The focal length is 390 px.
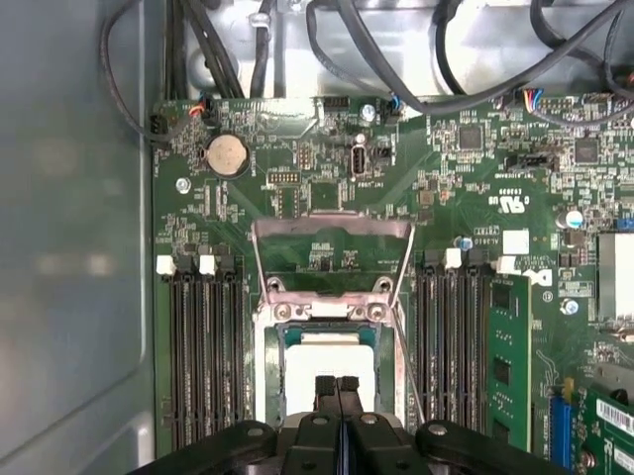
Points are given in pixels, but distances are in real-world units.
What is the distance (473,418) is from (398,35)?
0.203 meters

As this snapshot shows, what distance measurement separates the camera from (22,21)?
0.382ft

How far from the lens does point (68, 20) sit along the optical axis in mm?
139

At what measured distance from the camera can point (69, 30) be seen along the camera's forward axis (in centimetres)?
14.0

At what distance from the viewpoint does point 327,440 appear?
9.9cm

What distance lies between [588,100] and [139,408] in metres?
0.270

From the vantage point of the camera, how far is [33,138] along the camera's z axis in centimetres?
12.1

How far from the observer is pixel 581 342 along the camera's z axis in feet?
0.641

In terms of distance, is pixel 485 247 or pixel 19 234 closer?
pixel 19 234

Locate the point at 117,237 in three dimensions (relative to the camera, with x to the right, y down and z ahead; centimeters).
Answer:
(-8.7, -0.2, 17.2)

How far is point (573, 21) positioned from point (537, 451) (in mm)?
228

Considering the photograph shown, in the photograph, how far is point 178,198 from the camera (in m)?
0.201

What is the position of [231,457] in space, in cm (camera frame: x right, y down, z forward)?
(-2.0, 5.2, 9.5)

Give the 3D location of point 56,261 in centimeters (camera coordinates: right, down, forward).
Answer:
(-8.8, 0.7, 13.3)

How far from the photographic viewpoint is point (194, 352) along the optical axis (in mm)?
198

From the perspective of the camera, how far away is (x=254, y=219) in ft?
0.654

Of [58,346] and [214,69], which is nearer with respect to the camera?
[58,346]

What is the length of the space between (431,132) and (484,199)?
43 millimetres

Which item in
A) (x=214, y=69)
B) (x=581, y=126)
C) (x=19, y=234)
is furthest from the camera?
(x=214, y=69)

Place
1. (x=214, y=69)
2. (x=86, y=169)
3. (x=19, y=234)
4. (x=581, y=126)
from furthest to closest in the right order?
(x=214, y=69) → (x=581, y=126) → (x=86, y=169) → (x=19, y=234)

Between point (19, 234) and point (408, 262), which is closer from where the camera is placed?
point (19, 234)

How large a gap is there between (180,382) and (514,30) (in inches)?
10.07

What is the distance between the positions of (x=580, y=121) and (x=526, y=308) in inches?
4.08
